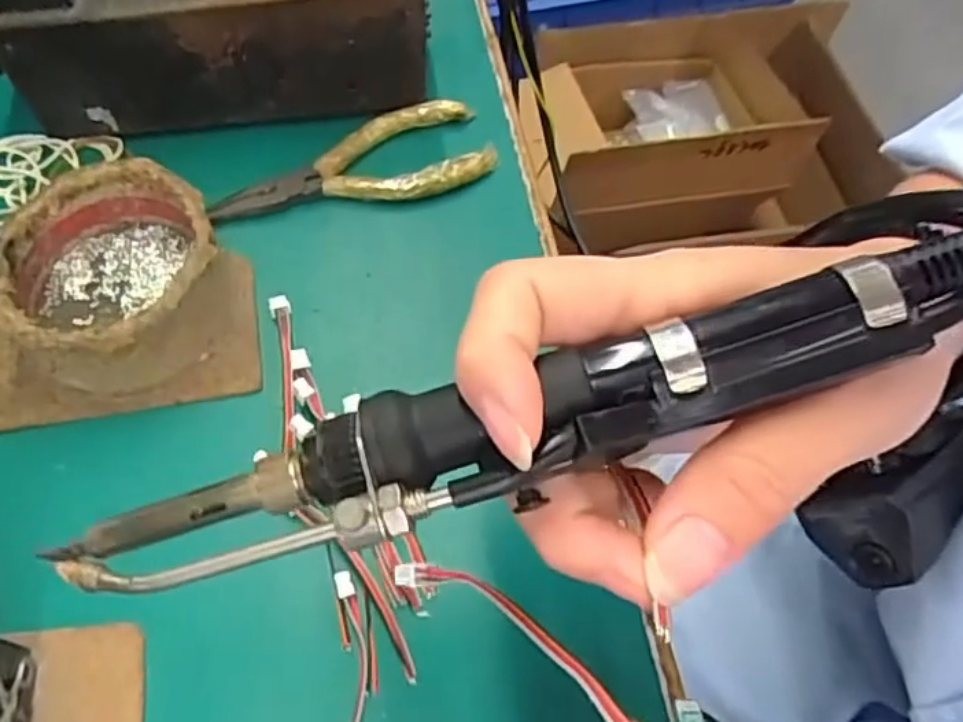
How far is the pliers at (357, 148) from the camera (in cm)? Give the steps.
Edge pixels: (208, 207), (469, 119)
Actual size parallel to the image plane ≈ 12.3 cm
Size in the image = √((469 - 208)² + (207 - 119)²) = 275 px
Focal length ≈ 780 px
Distance from the camera = focal length × actual size / size in the image = 780 × 12.3 / 275 = 34.9 cm
